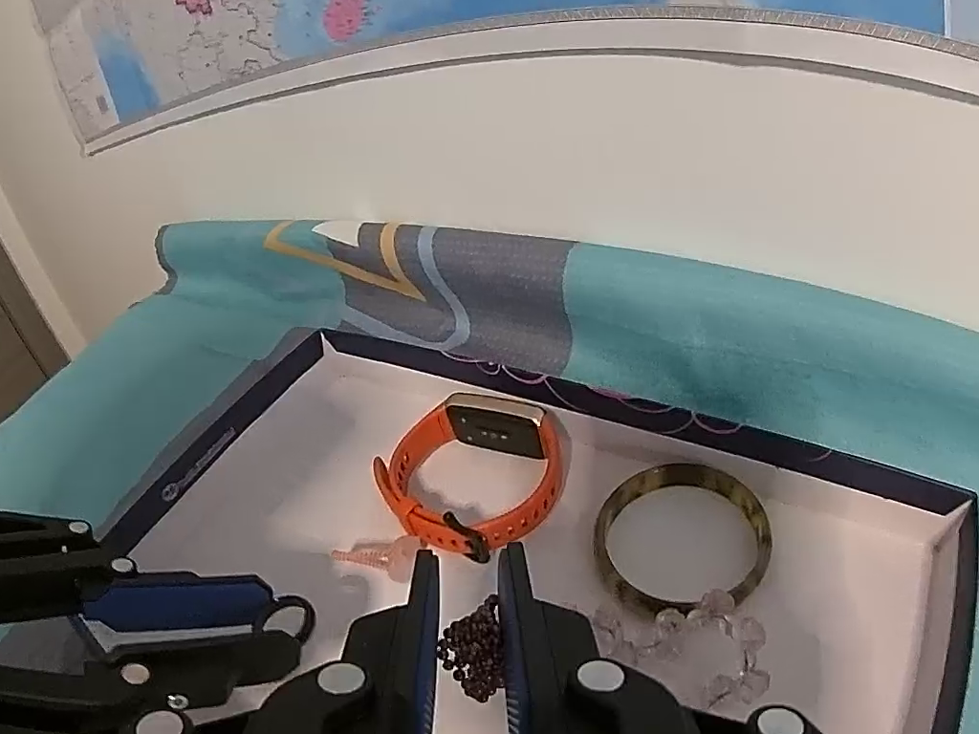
Is the orange watch's width bigger than 10 cm? Yes or no?

no

